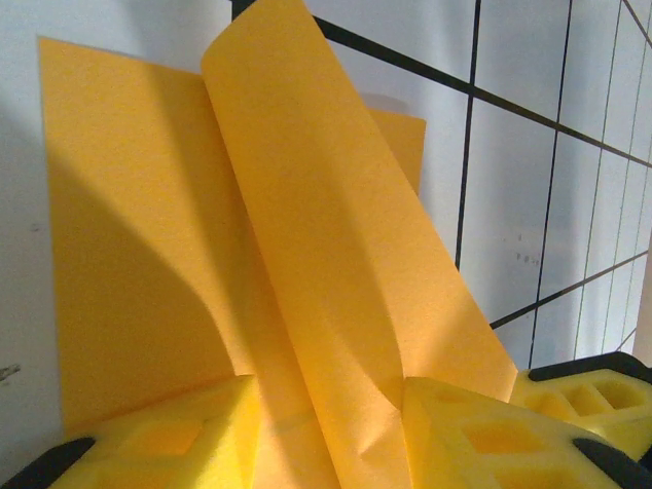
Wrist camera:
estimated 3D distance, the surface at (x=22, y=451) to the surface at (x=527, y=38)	21.9 cm
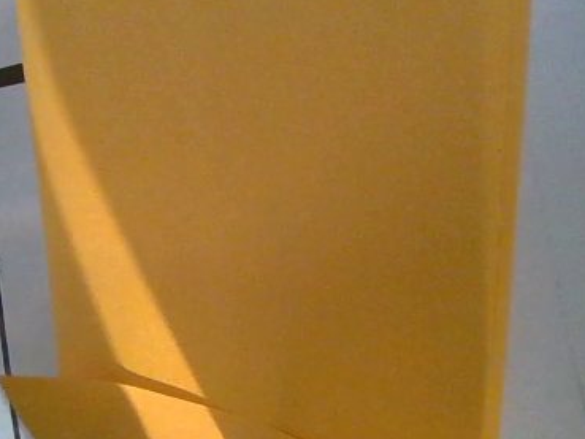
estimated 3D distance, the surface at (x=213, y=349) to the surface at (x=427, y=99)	5.2 cm
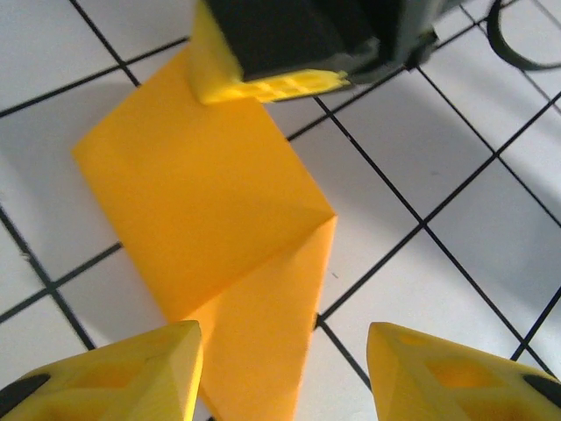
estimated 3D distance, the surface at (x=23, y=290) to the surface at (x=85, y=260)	3.0 cm
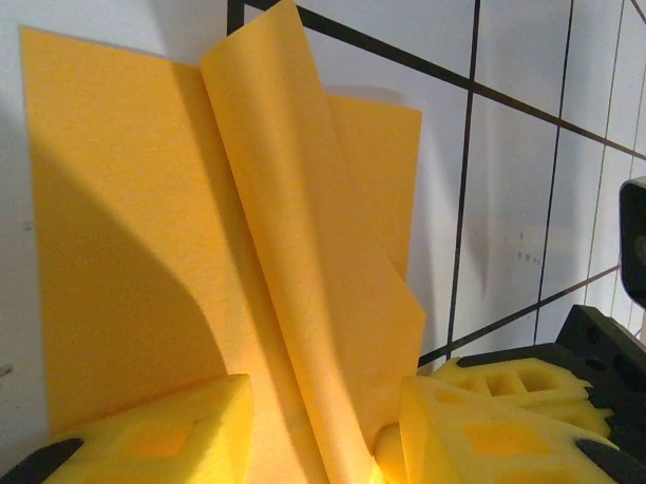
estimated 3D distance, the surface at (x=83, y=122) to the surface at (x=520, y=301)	21.0 cm
